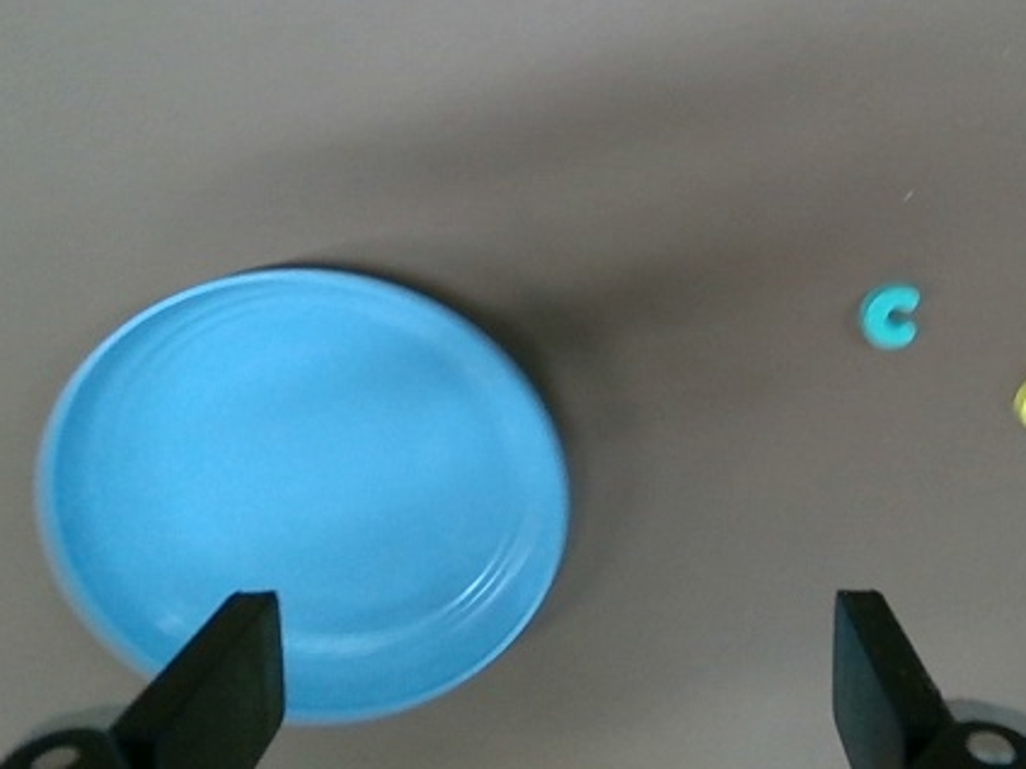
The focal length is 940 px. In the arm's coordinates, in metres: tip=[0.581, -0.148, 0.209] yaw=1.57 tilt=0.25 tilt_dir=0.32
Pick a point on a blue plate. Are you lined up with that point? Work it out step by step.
Blue plate: at (301, 492)
Going straight down, the gripper lands at: (548, 246)
Offset right in the image ≈ -0.103 m
Offset up in the image ≈ -0.096 m
Image right, in the arm's axes = (cos(yaw), sin(yaw)) = (cos(1.57), sin(1.57)) = (0.001, 1.000)
Image up, in the arm's axes = (-sin(yaw), cos(yaw)) = (-1.000, 0.001)
Move = offset right × image right + offset up × image up = -0.103 × (0.001, 1.000) + (-0.096) × (-1.000, 0.001) = (0.096, -0.103) m
New position = tip + move = (0.581, -0.148) + (0.096, -0.103) = (0.677, -0.251) m
Length of the move = √(0.096² + (-0.103)²) = 0.141 m
Lined up (within 0.02 m)? 0.141 ≥ 0.02, so no
